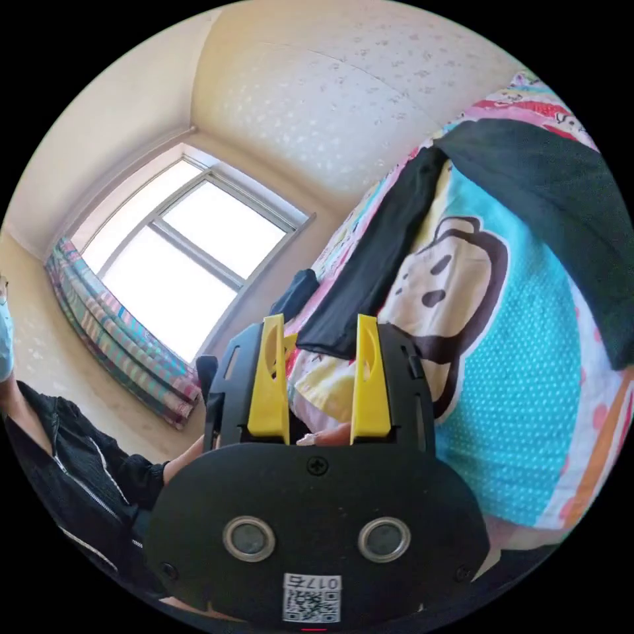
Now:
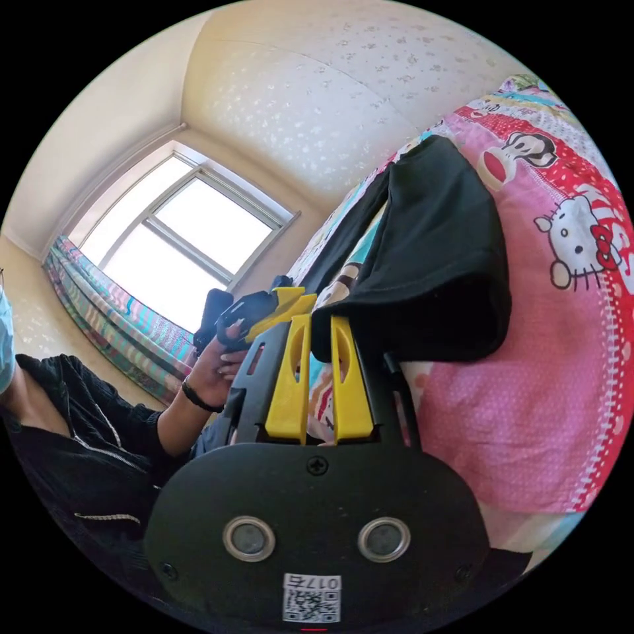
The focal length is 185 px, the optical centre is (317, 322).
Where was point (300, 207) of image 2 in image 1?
[315, 209]
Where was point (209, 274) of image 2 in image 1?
[219, 279]
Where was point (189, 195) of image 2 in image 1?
[198, 198]
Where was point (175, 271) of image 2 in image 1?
[182, 276]
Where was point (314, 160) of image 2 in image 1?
[330, 159]
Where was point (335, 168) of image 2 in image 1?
[352, 166]
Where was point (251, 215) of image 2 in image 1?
[264, 218]
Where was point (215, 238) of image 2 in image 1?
[226, 242]
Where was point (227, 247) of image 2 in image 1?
[238, 251]
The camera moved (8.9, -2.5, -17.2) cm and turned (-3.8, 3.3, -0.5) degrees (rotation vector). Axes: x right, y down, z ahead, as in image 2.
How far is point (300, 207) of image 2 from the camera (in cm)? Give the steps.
In image 1: (315, 209)
Lens distortion: too large to triangulate
Depth ≈ 187.9 cm
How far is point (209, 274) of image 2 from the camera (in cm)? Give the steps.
In image 1: (219, 279)
Lens distortion: too large to triangulate
Depth ≈ 161.6 cm
